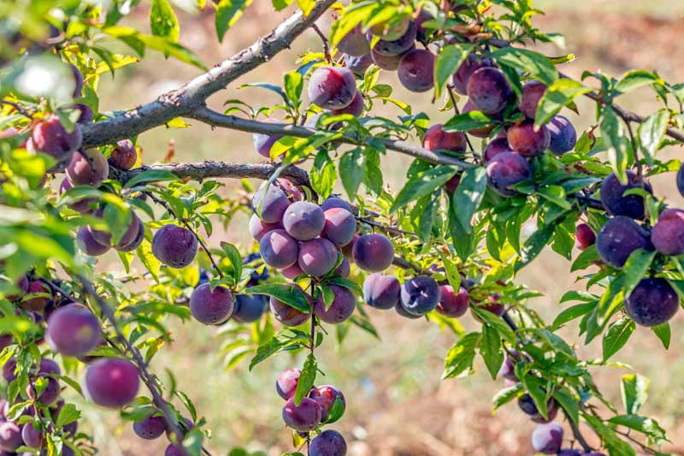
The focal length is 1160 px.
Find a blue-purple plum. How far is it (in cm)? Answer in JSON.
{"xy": [73, 330], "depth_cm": 84.7}
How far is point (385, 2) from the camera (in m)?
0.943
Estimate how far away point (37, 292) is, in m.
1.164
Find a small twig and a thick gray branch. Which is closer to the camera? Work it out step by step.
Small twig: pixel (189, 228), depth ~ 113.6 cm
Thick gray branch: pixel (306, 133), depth ~ 102.1 cm
Compare the depths: 102.1 < 113.6
Closer to the camera: thick gray branch
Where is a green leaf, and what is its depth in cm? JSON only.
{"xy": [615, 143], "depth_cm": 90.5}
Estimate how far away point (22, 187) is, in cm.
84.8
